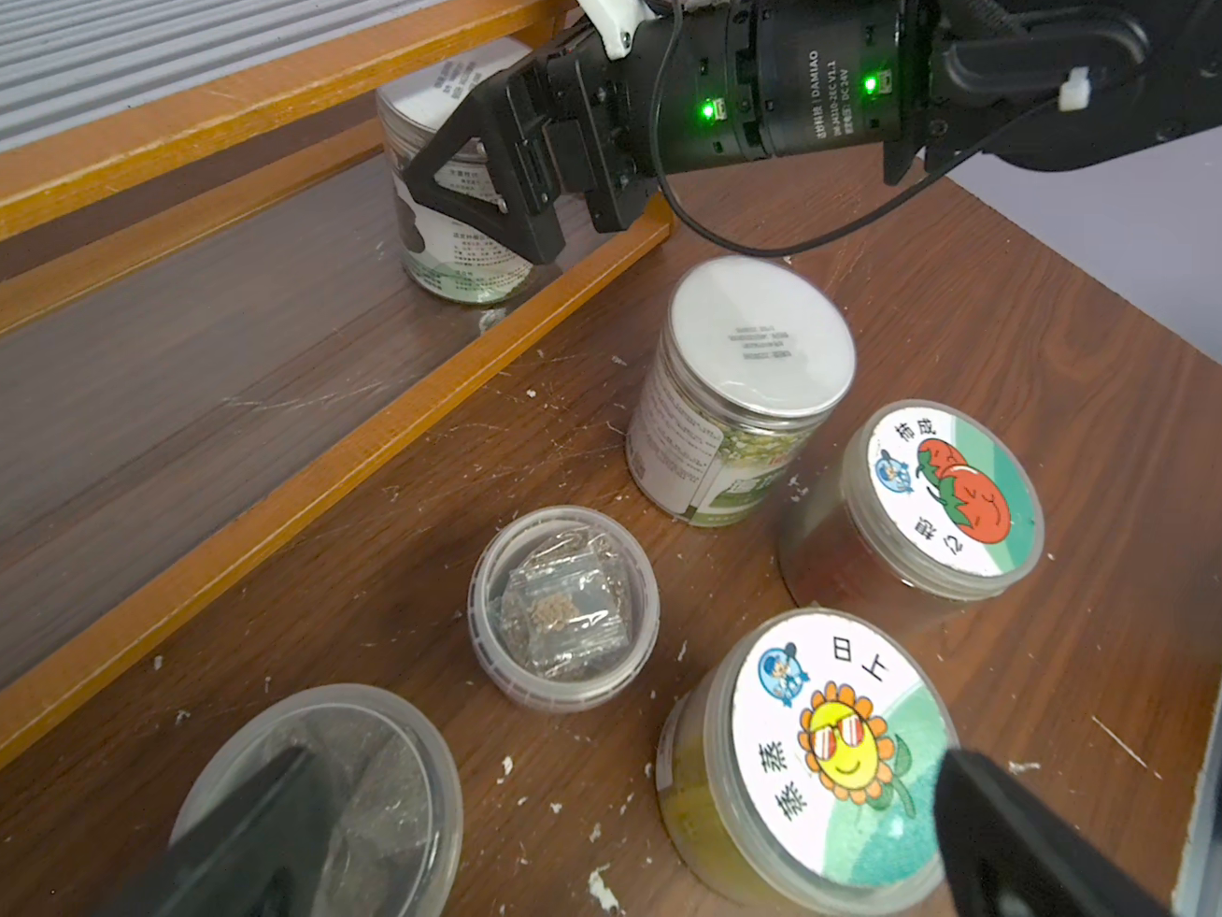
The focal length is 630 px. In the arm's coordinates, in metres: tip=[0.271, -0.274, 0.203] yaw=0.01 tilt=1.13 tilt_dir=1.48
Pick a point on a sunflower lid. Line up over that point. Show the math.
Sunflower lid: pixel (838, 716)
Spot straight below the gripper: (530, 855)
Offset right in the image ≈ 0.090 m
Offset up in the image ≈ 0.030 m
Image right, in the arm's axes = (cos(yaw), sin(yaw)) = (cos(0.01), sin(0.01)) = (1.000, 0.010)
Image up, in the arm's axes = (-sin(yaw), cos(yaw)) = (-0.010, 1.000)
Move = offset right × image right + offset up × image up = 0.090 × (1.000, 0.010) + 0.030 × (-0.010, 1.000) = (0.090, 0.031) m
New position = tip + move = (0.271, -0.274) + (0.090, 0.031) = (0.361, -0.243) m
Distance to move = √(0.090² + 0.031²) = 0.095 m
Already lined up (within 0.02 m)? 0.095 ≥ 0.02, so no
